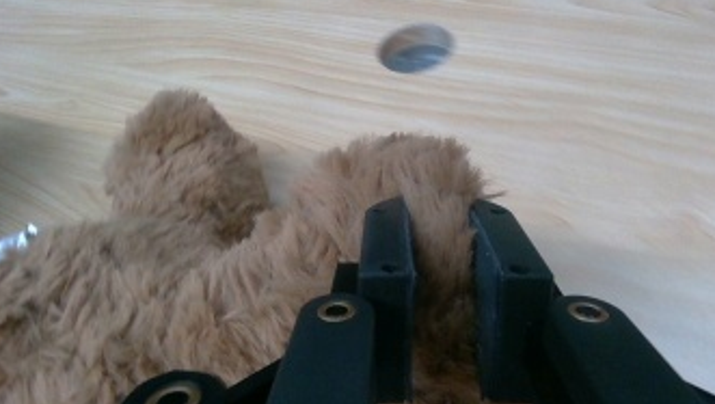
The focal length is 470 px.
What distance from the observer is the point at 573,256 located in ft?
0.656

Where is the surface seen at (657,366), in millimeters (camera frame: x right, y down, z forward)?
(39, 21, 57)

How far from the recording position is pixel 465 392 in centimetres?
10.0

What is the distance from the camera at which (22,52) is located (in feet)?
1.438

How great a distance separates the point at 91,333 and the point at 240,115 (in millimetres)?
198

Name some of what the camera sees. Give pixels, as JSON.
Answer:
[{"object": "teddy bear", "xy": [147, 284]}]

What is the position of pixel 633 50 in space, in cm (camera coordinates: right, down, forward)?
(15.9, -8.7, 26.2)

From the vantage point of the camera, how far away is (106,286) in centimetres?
15.5

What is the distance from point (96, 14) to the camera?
0.449 m

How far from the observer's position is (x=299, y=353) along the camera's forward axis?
6.4 centimetres

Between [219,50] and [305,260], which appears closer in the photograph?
[305,260]

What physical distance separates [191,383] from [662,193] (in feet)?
0.718

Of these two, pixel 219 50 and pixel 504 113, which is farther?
pixel 219 50

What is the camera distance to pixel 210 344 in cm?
12.2

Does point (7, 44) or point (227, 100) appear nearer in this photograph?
point (227, 100)

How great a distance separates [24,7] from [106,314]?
0.489 meters

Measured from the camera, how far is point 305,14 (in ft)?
1.197
